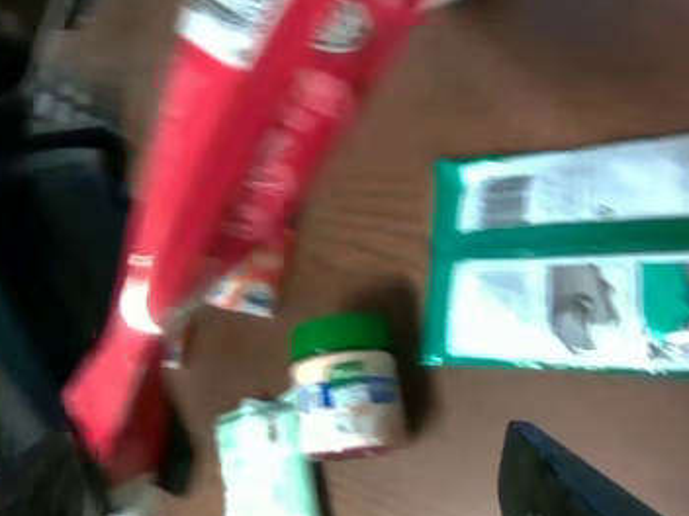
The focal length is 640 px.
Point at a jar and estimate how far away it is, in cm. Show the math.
Location: (347, 391)
Opposite edges: (334, 315), (357, 456)
Size in the image = √((357 - 334)² + (456 - 315)²) = 143 px
Physical size ≈ 8.6 cm
Depth = focal length · physical size / size in the image = 640 · 8.6 / 143 = 38.5 cm
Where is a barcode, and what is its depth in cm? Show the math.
Location: (504, 192)
Opposite edges: (478, 202), (527, 202)
Size in the image = 527 - 478 = 49 px
Physical size ≈ 3.0 cm
Depth = focal length · physical size / size in the image = 640 · 3.0 / 49 = 39.2 cm
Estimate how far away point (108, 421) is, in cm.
11.2
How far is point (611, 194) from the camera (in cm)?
35.7
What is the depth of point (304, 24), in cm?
8.6
